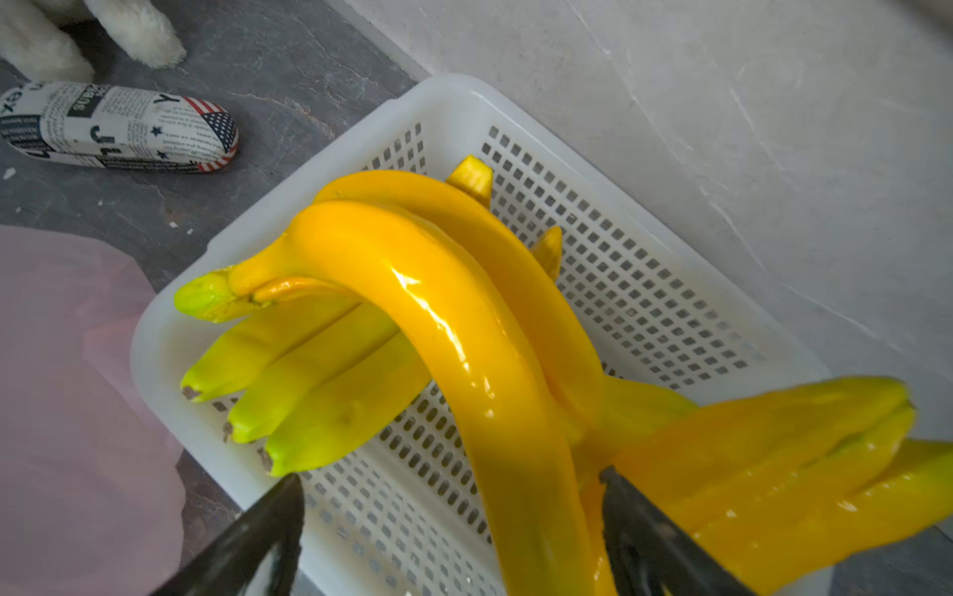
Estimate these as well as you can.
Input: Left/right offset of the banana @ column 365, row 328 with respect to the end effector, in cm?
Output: It's 5.9 centimeters left.
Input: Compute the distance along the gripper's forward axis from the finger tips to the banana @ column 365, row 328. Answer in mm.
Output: Around 112 millimeters to go.
